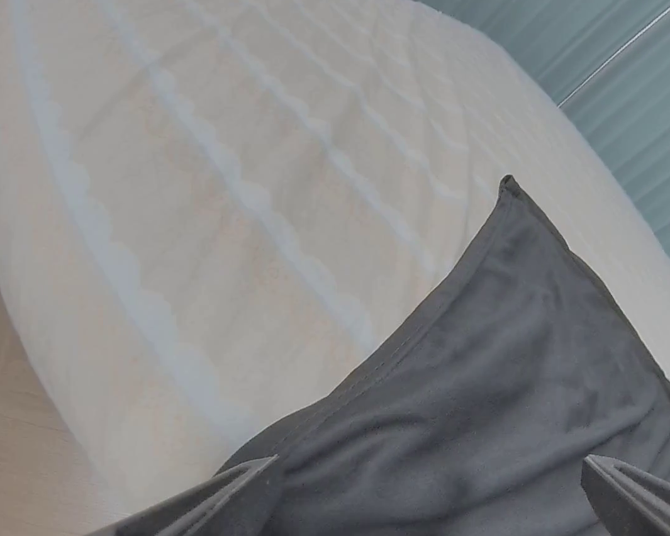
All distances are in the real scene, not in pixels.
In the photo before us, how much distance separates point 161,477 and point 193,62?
0.253 meters

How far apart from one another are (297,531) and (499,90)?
76.1 centimetres

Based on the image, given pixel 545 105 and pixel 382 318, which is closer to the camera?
pixel 382 318

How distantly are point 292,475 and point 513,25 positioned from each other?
1.846m

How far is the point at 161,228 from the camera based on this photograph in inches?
6.04

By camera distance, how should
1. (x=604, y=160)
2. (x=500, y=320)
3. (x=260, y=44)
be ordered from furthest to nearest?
(x=604, y=160) > (x=260, y=44) > (x=500, y=320)

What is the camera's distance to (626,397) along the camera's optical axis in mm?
223

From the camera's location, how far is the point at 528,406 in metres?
0.172

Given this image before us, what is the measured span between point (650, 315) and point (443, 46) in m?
0.646

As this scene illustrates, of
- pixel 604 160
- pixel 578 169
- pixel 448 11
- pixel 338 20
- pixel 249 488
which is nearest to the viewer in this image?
pixel 249 488

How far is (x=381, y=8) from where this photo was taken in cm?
51.2

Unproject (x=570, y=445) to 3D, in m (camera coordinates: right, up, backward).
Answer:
(0.158, -0.124, -0.166)

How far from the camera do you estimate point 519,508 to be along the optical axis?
0.132m

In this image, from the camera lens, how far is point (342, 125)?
0.830 feet

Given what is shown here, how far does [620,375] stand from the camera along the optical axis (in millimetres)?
238

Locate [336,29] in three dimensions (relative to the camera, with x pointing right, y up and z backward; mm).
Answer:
(-14, 292, -364)

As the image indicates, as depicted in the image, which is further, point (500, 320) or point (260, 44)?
point (260, 44)

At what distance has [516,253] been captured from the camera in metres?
0.261

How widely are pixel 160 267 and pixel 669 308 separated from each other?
89.3 centimetres

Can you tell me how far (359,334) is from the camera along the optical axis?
0.166 m

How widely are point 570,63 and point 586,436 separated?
5.391 ft

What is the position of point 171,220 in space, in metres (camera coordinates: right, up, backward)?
(-0.079, 0.023, -0.157)
